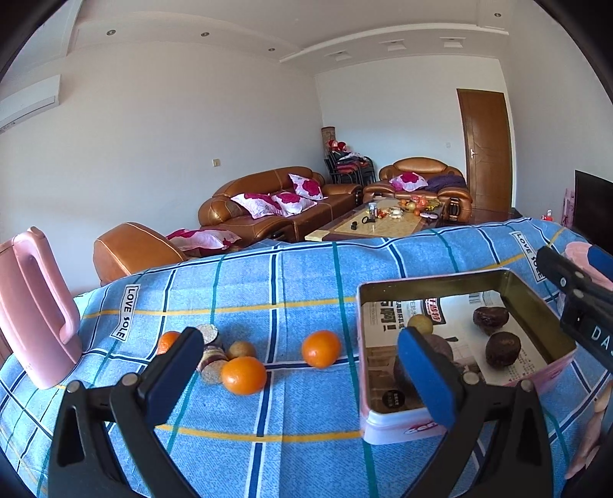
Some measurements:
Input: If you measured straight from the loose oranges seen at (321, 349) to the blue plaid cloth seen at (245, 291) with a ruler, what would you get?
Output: 0.13m
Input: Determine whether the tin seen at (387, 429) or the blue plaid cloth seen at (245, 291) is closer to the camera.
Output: the tin
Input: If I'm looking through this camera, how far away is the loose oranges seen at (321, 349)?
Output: 0.20m
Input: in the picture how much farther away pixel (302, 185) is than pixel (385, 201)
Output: 0.78m
